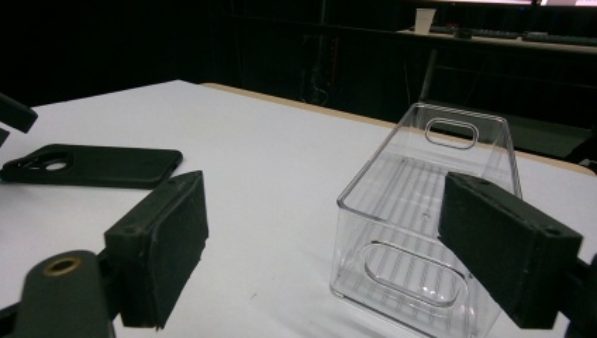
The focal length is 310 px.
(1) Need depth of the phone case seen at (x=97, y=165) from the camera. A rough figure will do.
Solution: 33 centimeters
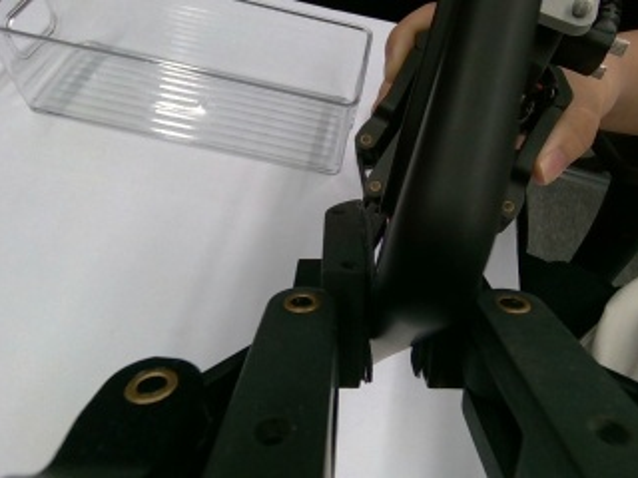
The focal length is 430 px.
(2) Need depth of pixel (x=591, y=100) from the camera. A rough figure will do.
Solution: 22 centimeters
